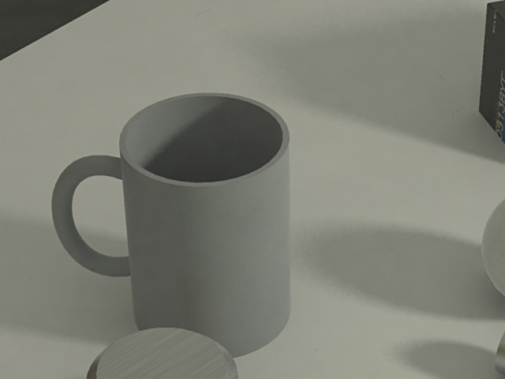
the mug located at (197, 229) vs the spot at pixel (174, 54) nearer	the mug located at (197, 229)
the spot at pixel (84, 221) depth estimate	0.822 meters
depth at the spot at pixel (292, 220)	0.819 meters
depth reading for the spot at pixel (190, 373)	0.523 meters
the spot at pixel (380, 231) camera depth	0.809 meters
